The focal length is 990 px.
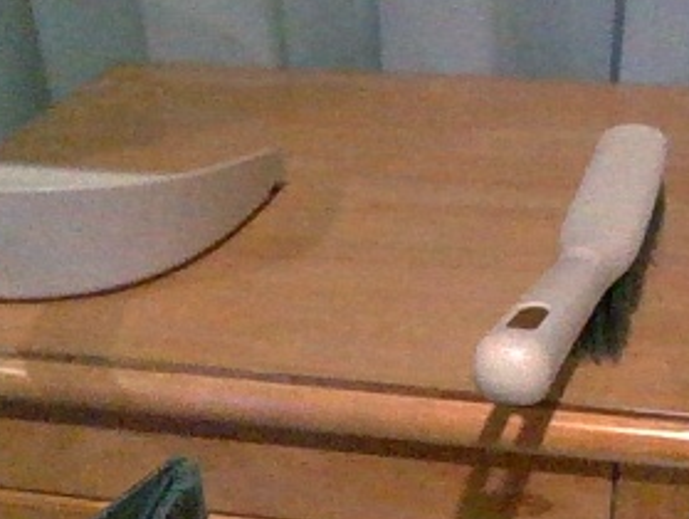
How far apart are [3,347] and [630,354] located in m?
0.295

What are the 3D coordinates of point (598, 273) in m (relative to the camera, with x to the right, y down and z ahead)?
(0.099, 0.005, 0.372)

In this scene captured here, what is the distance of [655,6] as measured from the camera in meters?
0.716

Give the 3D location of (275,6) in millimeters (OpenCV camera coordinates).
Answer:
(-53, -205, 819)

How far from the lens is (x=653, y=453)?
402mm

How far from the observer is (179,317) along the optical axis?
505 mm

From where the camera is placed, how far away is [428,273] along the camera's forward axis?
1.713 ft

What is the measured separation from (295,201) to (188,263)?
86mm

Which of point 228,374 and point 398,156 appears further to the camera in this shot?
point 398,156

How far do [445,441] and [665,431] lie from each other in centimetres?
9.5

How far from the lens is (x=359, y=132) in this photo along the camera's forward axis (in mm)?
697

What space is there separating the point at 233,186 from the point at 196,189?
3.4 centimetres

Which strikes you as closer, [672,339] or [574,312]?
[574,312]

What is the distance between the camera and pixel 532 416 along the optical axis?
1.363ft

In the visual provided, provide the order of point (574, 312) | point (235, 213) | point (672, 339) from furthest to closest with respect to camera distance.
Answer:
point (235, 213), point (672, 339), point (574, 312)

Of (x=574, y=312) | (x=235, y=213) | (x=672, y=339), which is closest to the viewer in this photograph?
(x=574, y=312)

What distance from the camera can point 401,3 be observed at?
2.553 ft

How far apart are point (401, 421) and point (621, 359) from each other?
0.105 m

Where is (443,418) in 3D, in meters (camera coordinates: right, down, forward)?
(0.043, 0.069, 0.424)

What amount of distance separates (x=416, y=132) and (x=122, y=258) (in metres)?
0.252

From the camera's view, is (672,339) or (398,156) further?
(398,156)

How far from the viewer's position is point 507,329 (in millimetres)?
309

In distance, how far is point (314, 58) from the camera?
84.6 centimetres
